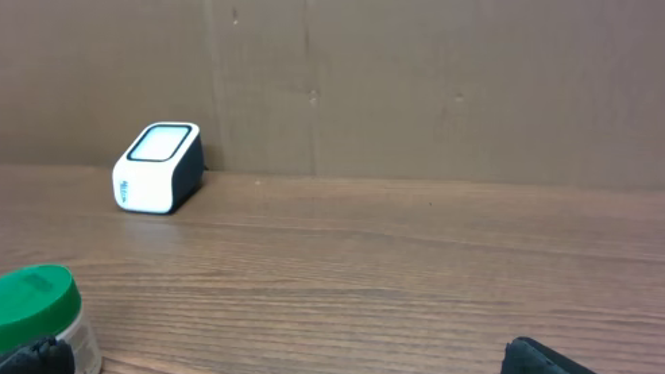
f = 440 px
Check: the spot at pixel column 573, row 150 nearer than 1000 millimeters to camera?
yes
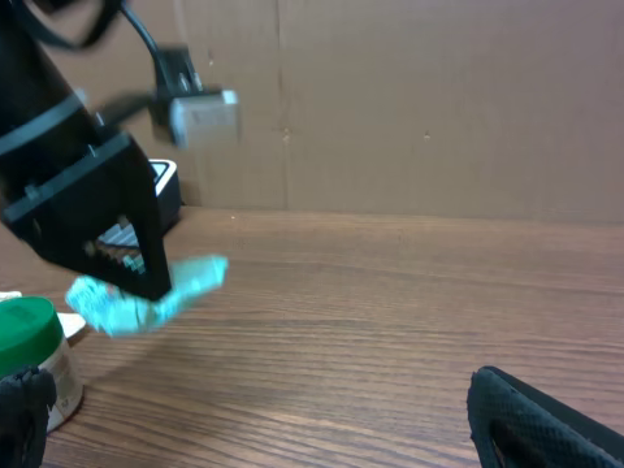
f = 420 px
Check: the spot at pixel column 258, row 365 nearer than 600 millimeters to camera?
yes
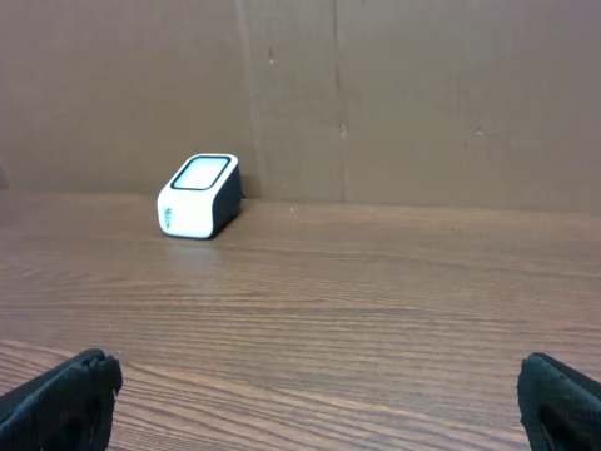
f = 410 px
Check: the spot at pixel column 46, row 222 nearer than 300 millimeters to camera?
no
